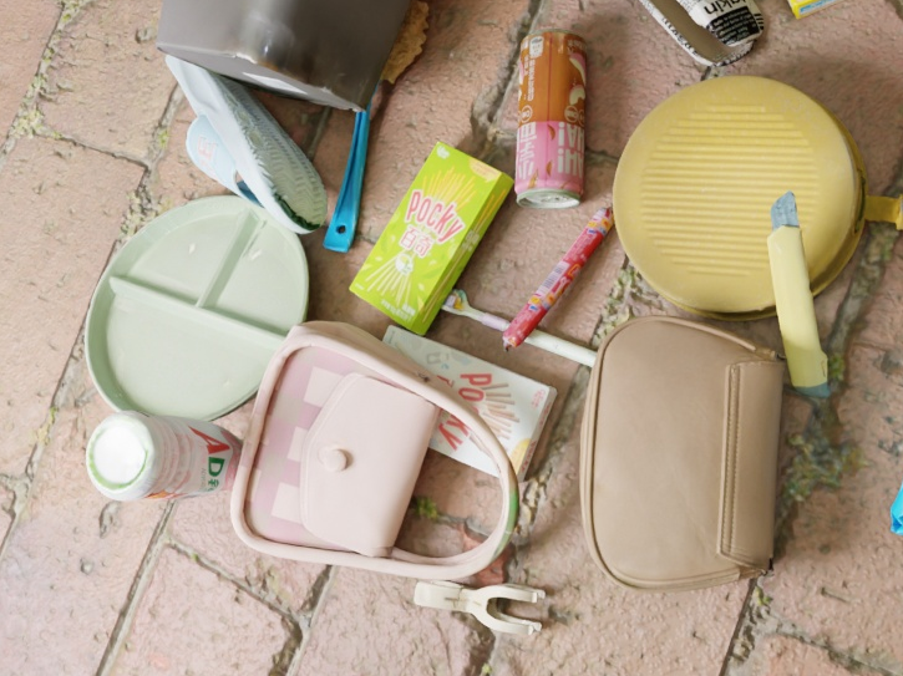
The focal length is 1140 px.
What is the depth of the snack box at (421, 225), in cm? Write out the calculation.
Edge pixels: (476, 158), (383, 313)
Actual size ≈ 15.8 cm
Apparent size = √((476 - 383)² + (313 - 158)²) = 181 px
Depth = focal length × actual size / apparent size = 1140 × 15.8 / 181 = 99.5 cm
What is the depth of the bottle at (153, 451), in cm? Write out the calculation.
Edge pixels: (84, 452), (235, 472)
Actual size ≈ 12.5 cm
Apparent size = √((235 - 84)² + (472 - 452)²) = 152 px
Depth = focal length × actual size / apparent size = 1140 × 12.5 / 152 = 93.8 cm
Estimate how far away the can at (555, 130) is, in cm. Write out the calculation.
Edge pixels: (554, 29), (548, 208)
Actual size ≈ 15.3 cm
Apparent size = √((554 - 548)² + (208 - 29)²) = 179 px
Depth = focal length × actual size / apparent size = 1140 × 15.3 / 179 = 97.4 cm
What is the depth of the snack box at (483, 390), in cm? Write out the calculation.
Edge pixels: (383, 337), (553, 405)
Actual size ≈ 15.5 cm
Apparent size = √((553 - 383)² + (405 - 337)²) = 183 px
Depth = focal length × actual size / apparent size = 1140 × 15.5 / 183 = 96.6 cm
